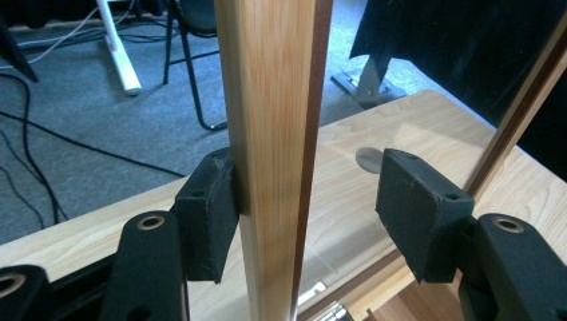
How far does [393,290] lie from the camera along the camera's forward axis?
219mm

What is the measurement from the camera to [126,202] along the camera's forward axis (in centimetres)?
31.5

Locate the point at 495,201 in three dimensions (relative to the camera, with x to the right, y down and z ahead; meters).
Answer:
(0.286, 0.055, 0.389)

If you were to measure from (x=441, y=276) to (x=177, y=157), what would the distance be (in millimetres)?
1115

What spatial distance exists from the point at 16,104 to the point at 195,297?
4.536 feet

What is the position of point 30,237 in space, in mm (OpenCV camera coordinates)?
(-245, 74, 278)

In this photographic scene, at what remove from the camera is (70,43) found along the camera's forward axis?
4.759 feet

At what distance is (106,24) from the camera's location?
1.319 m

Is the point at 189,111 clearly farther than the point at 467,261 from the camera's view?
Yes

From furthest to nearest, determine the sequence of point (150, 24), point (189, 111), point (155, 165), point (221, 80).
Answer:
1. point (150, 24)
2. point (221, 80)
3. point (189, 111)
4. point (155, 165)

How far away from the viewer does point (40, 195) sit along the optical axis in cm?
93.5

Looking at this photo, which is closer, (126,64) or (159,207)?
(159,207)

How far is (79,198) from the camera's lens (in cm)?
94.6

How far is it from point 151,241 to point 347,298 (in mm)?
183

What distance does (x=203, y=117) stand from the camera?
4.096 ft

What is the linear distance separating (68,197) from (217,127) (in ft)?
1.867

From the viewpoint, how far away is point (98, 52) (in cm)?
144.7
